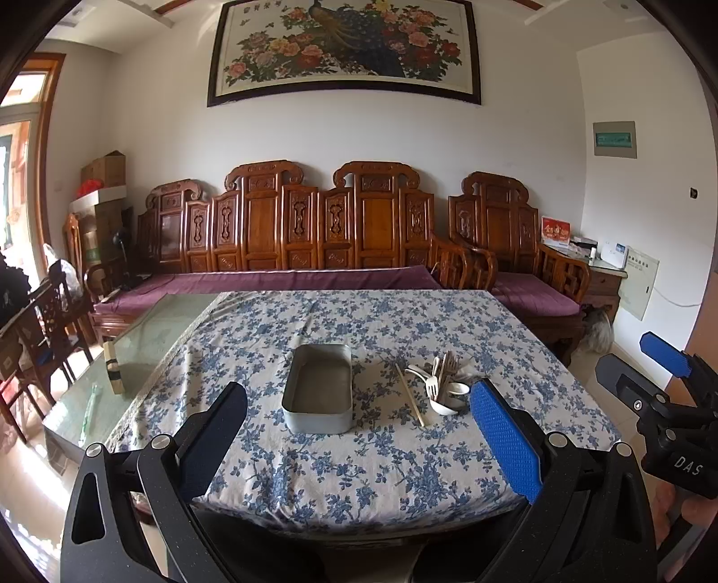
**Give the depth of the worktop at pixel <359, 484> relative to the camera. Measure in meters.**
It's 0.353 m away.

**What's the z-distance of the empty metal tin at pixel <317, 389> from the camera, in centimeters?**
It's roughly 55.0 cm from the lens.

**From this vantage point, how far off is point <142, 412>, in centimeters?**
Roughly 42.3 cm from the viewpoint.

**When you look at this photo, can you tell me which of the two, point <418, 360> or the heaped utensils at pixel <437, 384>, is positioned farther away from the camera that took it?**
Point <418, 360> is the more distant one.

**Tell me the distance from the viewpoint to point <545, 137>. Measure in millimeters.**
Its depth is about 1416 mm.

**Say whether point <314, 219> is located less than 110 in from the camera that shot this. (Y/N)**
Y

